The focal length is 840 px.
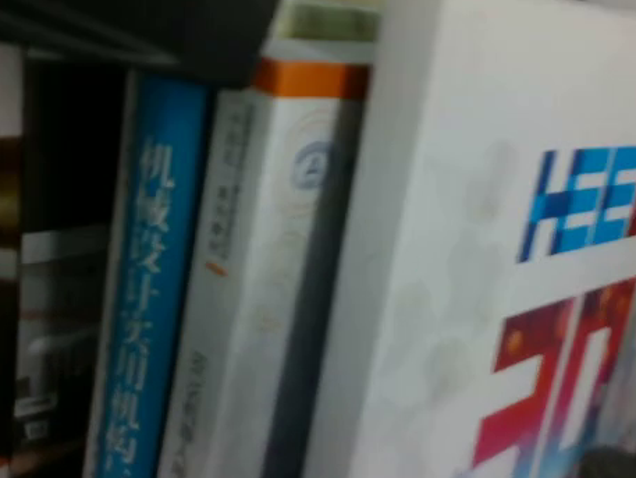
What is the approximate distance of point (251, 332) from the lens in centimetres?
18.2

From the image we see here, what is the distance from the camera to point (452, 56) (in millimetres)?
164

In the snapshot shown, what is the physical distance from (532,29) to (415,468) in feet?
0.353

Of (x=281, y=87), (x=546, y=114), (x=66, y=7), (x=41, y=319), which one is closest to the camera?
(x=66, y=7)

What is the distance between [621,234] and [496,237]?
2.89 inches

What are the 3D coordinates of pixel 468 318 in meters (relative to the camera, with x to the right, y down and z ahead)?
(0.036, 0.019, 0.204)

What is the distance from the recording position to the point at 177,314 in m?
0.191

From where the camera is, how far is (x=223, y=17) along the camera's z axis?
0.141 metres

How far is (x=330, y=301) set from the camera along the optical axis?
19.7 centimetres

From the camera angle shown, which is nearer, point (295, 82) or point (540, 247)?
point (295, 82)

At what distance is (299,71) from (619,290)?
0.153m

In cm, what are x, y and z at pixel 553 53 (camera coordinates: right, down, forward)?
(5.2, -4.1, 19.3)

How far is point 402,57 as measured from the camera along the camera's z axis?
0.536 ft

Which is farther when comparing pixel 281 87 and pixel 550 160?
pixel 550 160

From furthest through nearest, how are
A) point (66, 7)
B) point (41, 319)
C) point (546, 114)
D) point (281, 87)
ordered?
point (41, 319), point (546, 114), point (281, 87), point (66, 7)

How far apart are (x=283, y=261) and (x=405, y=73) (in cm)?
4.7

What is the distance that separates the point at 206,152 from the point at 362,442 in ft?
0.238

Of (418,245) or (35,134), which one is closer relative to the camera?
(418,245)

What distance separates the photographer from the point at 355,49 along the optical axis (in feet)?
0.622

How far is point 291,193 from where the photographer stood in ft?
0.575

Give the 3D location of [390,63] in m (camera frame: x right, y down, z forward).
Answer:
(0.014, -0.034, 0.165)

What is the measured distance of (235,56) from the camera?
5.81 inches

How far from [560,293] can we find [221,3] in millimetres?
141
